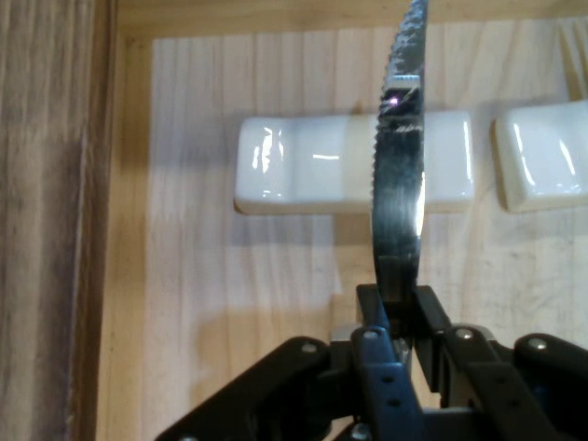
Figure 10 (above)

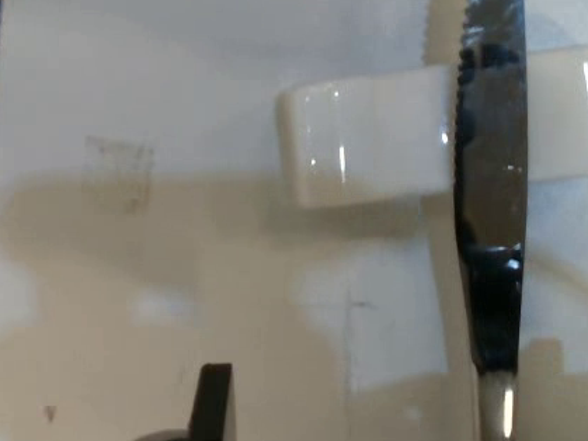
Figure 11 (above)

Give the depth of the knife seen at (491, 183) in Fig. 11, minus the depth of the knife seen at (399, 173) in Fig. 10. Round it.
2 in
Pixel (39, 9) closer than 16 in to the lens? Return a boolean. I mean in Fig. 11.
true
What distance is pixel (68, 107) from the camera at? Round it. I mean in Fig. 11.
9 in
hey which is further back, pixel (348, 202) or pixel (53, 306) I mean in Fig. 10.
pixel (348, 202)
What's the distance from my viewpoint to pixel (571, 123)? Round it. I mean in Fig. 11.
8 in
